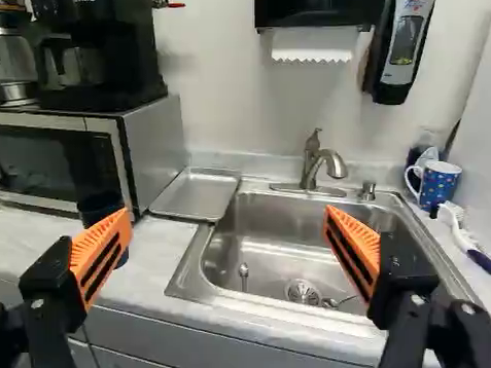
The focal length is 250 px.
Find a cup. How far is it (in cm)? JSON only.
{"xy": [439, 175], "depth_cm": 69.3}
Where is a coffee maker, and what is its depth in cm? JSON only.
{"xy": [96, 49], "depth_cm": 67.7}
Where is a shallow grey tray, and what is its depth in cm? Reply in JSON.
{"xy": [199, 195], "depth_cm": 85.0}
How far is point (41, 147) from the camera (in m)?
0.649
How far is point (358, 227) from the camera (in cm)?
14.8
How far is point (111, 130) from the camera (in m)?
0.575
